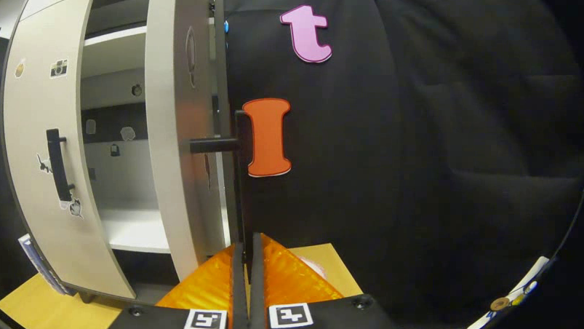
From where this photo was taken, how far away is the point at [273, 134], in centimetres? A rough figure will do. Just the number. 37
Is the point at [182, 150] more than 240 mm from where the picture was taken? no
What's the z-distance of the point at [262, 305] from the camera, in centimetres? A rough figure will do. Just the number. 7
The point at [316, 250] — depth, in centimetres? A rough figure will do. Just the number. 42
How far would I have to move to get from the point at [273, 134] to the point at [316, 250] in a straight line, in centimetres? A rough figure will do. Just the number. 26
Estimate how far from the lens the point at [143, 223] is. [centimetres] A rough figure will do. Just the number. 21
